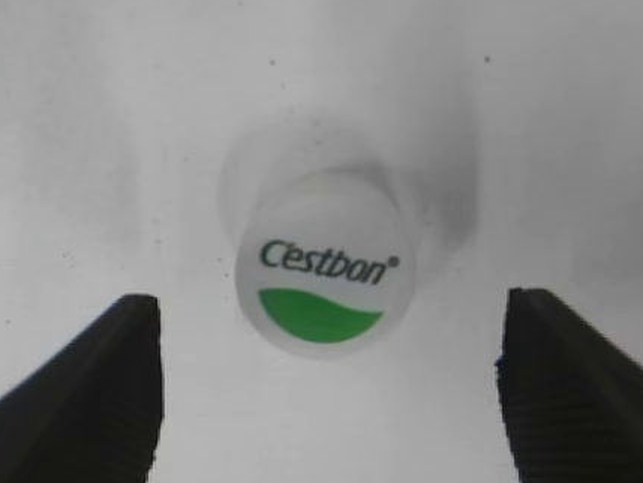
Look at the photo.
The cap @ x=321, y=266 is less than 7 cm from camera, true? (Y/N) N.
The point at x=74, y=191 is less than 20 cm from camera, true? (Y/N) Y.
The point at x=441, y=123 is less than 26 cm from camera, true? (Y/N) Y.
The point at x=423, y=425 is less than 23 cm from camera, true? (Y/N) Y.
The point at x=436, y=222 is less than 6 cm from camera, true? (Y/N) N.
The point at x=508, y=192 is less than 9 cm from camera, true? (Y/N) N.
